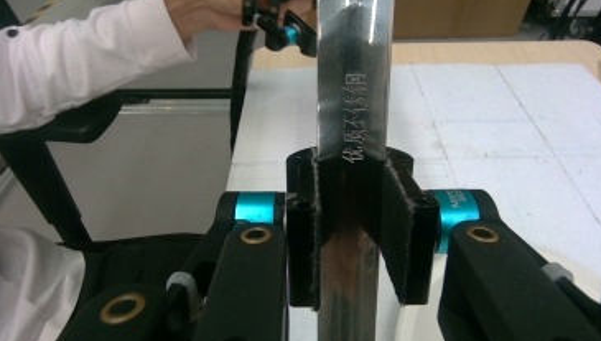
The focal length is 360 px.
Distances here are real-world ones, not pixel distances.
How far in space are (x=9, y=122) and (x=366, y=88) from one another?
46.4 cm

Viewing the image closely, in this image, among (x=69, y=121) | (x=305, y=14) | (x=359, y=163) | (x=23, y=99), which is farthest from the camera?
(x=69, y=121)

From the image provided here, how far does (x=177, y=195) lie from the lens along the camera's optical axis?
1201 millimetres

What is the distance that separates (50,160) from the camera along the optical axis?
0.532 meters

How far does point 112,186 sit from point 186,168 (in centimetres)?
25.1

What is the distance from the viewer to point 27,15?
2.063 metres

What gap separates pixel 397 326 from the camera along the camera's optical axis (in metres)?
0.272

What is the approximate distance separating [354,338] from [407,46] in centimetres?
56.9

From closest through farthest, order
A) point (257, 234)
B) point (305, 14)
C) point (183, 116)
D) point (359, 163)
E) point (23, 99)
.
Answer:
point (257, 234) < point (359, 163) < point (305, 14) < point (23, 99) < point (183, 116)

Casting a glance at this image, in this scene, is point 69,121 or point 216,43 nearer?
point 69,121

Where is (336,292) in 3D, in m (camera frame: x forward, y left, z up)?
(0.100, -0.010, -0.034)

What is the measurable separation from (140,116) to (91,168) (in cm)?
30.4

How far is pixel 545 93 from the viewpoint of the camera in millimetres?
483

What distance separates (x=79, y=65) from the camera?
0.386m

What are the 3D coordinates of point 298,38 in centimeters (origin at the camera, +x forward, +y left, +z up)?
(30.6, 0.1, 11.3)

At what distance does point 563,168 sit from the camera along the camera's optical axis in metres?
0.389

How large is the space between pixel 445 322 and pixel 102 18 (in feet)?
1.404

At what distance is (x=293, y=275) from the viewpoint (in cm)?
7.9

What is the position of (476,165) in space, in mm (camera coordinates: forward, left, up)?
(395, -197, 5)

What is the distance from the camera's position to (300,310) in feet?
0.968

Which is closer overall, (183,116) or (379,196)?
(379,196)

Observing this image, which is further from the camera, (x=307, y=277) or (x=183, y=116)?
(x=183, y=116)

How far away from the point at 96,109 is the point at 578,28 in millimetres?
2323
